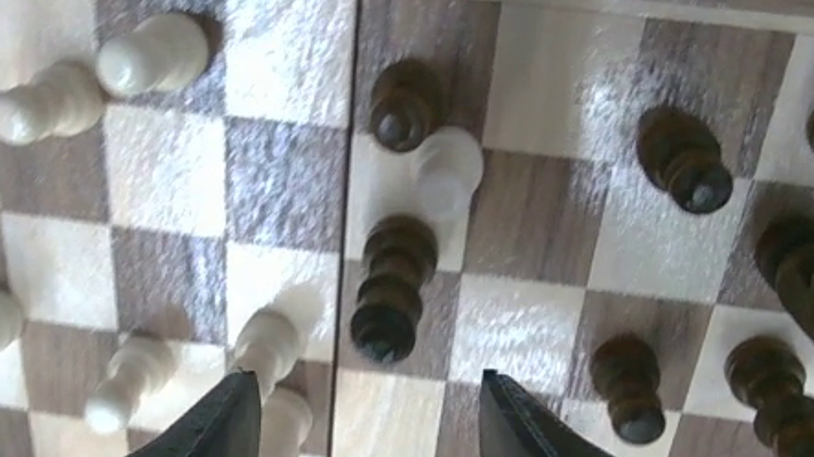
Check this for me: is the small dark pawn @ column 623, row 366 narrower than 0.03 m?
Yep.

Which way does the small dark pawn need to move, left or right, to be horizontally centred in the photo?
Left.

